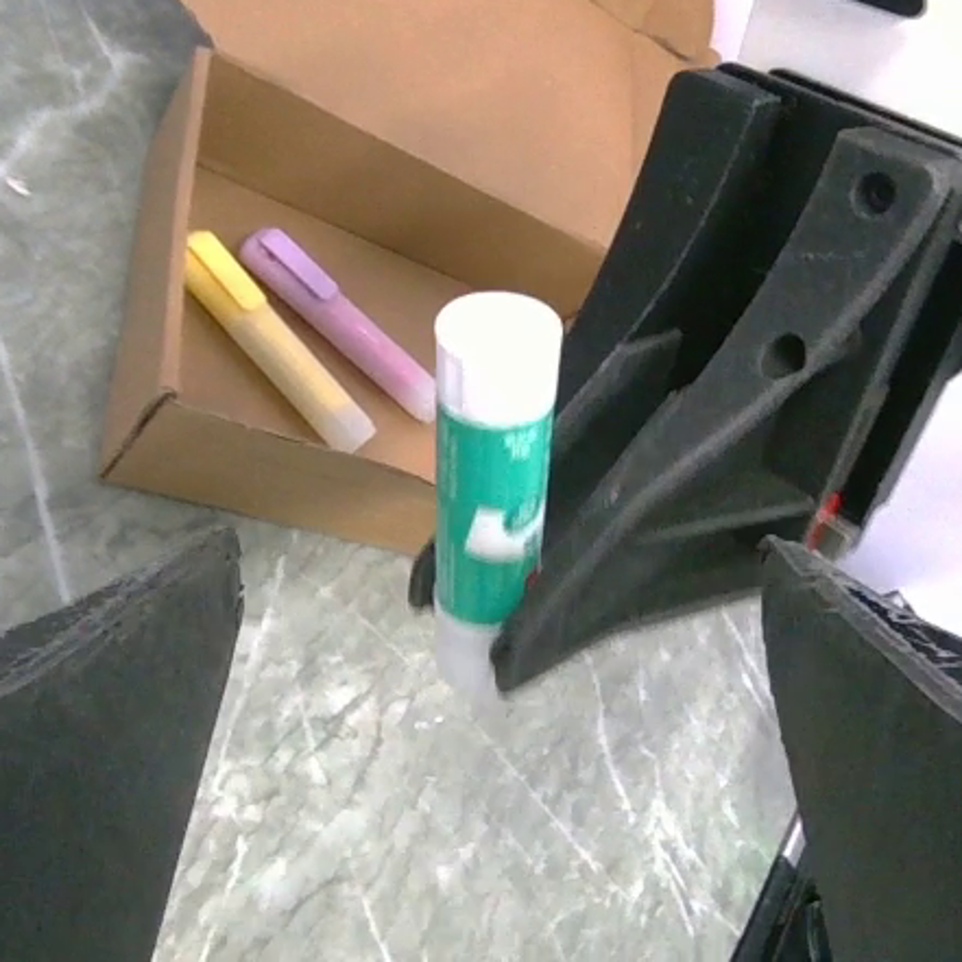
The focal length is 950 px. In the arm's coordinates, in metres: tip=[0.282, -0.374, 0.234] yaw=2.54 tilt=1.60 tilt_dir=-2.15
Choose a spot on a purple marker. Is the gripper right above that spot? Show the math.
Purple marker: pixel (273, 258)
Where the gripper would land: (66, 871)
Error right in the image ≈ -0.003 m
Error up in the image ≈ 0.257 m
Image right, in the arm's axes = (cos(yaw), sin(yaw)) = (cos(2.54), sin(2.54)) = (-0.824, 0.566)
Image up, in the arm's axes = (-sin(yaw), cos(yaw)) = (-0.566, -0.824)
Move = error right × image right + error up × image up = -0.003 × (-0.824, 0.566) + 0.257 × (-0.566, -0.824) = (-0.143, -0.213) m
New position = tip + move = (0.282, -0.374) + (-0.143, -0.213) = (0.139, -0.587) m
Distance to move = √((-0.143)² + (-0.213)²) = 0.257 m
Lined up (within 0.02 m)? 0.257 ≥ 0.02, so no
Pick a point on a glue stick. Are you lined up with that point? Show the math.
Glue stick: pixel (498, 328)
Where the gripper would land: (66, 871)
Error right in the image ≈ -0.016 m (as if seen from straight overhead; perspective puts the point's pixel right of the landing spot)
Error up in the image ≈ 0.024 m
Image right, in the arm's axes = (cos(yaw), sin(yaw)) = (cos(2.54), sin(2.54)) = (-0.824, 0.566)
Image up, in the arm's axes = (-sin(yaw), cos(yaw)) = (-0.566, -0.824)
Move = error right × image right + error up × image up = -0.016 × (-0.824, 0.566) + 0.024 × (-0.566, -0.824) = (0.000, -0.029) m
New position = tip + move = (0.282, -0.374) + (0.000, -0.029) = (0.282, -0.403) m
Distance to move = √(0.000² + (-0.029)²) = 0.029 m
Lined up (within 0.02 m)? 0.029 ≥ 0.02, so no
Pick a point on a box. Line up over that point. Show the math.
Box: pixel (409, 121)
Where the gripper would land: (66, 871)
Error right in the image ≈ 0.027 m
Error up in the image ≈ 0.340 m
Image right, in the arm's axes = (cos(yaw), sin(yaw)) = (cos(2.54), sin(2.54)) = (-0.824, 0.566)
Image up, in the arm's axes = (-sin(yaw), cos(yaw)) = (-0.566, -0.824)
Move = error right × image right + error up × image up = 0.027 × (-0.824, 0.566) + 0.340 × (-0.566, -0.824) = (-0.215, -0.265) m
New position = tip + move = (0.282, -0.374) + (-0.215, -0.265) = (0.067, -0.639) m
Distance to move = √((-0.215)² + (-0.265)²) = 0.341 m
Already lined up (within 0.02 m)? 0.341 ≥ 0.02, so no
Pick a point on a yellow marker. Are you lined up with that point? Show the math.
Yellow marker: pixel (223, 286)
Where the gripper would land: (66, 871)
Error right in the image ≈ -0.019 m (as if seen from straight overhead; perspective puts the point's pixel right of the landing spot)
Error up in the image ≈ 0.226 m
Image right, in the arm's axes = (cos(yaw), sin(yaw)) = (cos(2.54), sin(2.54)) = (-0.824, 0.566)
Image up, in the arm's axes = (-sin(yaw), cos(yaw)) = (-0.566, -0.824)
Move = error right × image right + error up × image up = -0.019 × (-0.824, 0.566) + 0.226 × (-0.566, -0.824) = (-0.112, -0.197) m
New position = tip + move = (0.282, -0.374) + (-0.112, -0.197) = (0.170, -0.571) m
Distance to move = √((-0.112)² + (-0.197)²) = 0.227 m
Lined up (within 0.02 m)? 0.227 ≥ 0.02, so no
